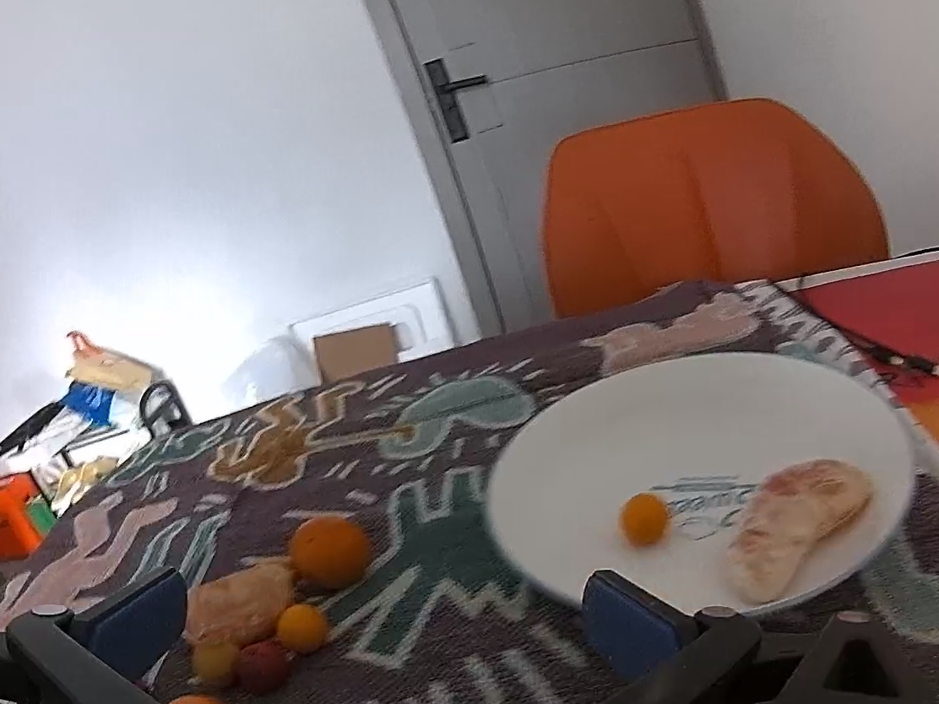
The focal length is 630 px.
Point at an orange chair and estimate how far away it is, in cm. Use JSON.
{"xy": [713, 203], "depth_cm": 71.3}
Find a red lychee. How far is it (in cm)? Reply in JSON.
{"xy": [263, 667], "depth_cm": 27.5}
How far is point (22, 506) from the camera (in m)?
2.21
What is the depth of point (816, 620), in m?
0.19
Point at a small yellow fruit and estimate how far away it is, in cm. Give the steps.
Location: (303, 626)
Edges: (283, 611), (320, 648)
Size in pixels = √((320 - 283)² + (648 - 611)²) = 52 px
True size ≈ 2.5 cm
Depth = focal length × true size / size in pixels = 630 × 2.5 / 52 = 30.3 cm
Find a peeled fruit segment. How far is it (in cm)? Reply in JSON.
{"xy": [797, 532], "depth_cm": 21.6}
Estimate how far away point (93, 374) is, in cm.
189.9
